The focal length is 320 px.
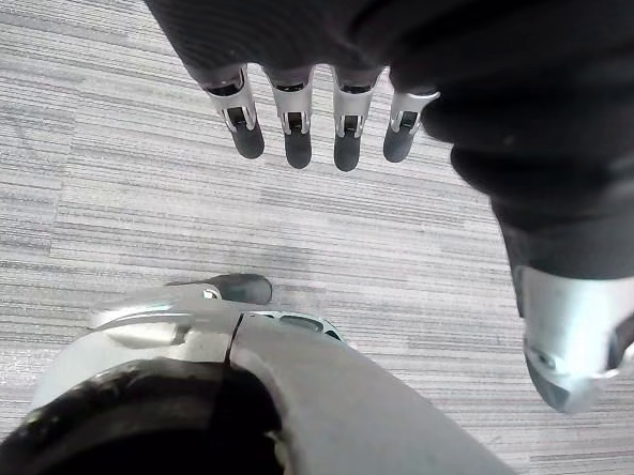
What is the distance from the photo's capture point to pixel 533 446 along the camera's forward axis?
665 mm

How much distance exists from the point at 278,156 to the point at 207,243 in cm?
21.1

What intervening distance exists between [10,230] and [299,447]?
0.640 meters

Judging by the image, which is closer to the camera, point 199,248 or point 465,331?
point 199,248

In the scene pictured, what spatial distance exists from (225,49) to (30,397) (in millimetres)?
649

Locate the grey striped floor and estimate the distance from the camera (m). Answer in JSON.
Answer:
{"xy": [110, 188], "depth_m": 0.562}

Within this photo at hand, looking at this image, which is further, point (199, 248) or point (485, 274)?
point (485, 274)

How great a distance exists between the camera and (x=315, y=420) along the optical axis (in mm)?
98

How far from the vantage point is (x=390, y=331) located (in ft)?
2.055

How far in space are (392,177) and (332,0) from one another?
2.126 feet

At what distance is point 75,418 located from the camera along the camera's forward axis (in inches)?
4.35

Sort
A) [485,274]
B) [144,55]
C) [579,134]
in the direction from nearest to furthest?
1. [579,134]
2. [144,55]
3. [485,274]

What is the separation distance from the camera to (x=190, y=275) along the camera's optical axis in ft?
1.854

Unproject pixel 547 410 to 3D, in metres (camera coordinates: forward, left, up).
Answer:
(0.686, -0.508, -0.380)

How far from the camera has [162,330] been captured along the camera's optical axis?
171mm

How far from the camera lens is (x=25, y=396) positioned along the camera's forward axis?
501 mm

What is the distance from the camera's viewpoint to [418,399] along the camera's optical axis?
0.377 feet

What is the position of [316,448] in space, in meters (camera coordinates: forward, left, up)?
(0.088, 0.000, -0.057)
